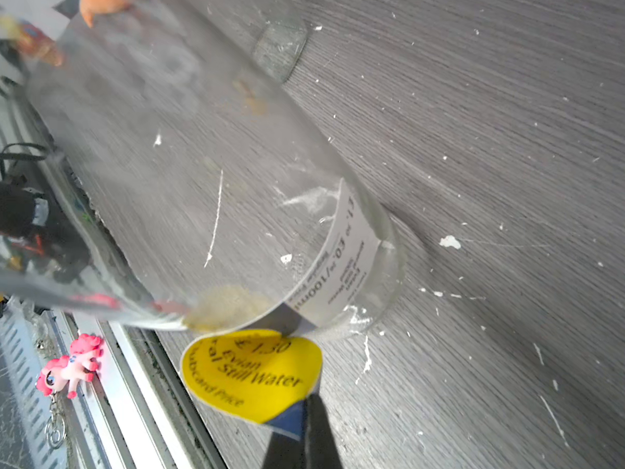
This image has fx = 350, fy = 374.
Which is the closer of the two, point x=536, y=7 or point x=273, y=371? Point x=273, y=371
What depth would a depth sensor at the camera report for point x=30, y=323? 13.3 inches
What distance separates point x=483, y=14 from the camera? 8.7 inches
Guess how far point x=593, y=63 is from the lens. 7.5 inches
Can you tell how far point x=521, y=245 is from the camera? 7.4 inches
